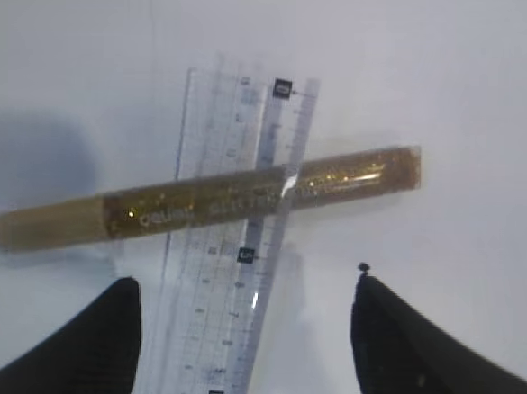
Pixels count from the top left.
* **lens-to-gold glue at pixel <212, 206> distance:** 134 mm.
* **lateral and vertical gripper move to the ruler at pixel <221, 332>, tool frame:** Left: 8 mm; down: 25 mm.
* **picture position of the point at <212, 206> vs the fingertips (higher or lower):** Higher.
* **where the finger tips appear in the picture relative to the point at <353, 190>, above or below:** Below.
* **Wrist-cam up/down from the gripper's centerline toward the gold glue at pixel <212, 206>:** Up.
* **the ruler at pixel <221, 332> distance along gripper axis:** 21 mm.
